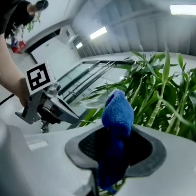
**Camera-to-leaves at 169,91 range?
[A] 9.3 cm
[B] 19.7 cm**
[B] 19.7 cm

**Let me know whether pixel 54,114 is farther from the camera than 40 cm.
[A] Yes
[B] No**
[B] No

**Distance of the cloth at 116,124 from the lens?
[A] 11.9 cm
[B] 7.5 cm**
[B] 7.5 cm

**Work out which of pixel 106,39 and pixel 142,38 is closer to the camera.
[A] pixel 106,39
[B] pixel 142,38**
[B] pixel 142,38

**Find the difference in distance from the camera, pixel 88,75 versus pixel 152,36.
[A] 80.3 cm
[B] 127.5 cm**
[B] 127.5 cm

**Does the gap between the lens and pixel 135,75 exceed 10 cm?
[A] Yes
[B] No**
[A] Yes

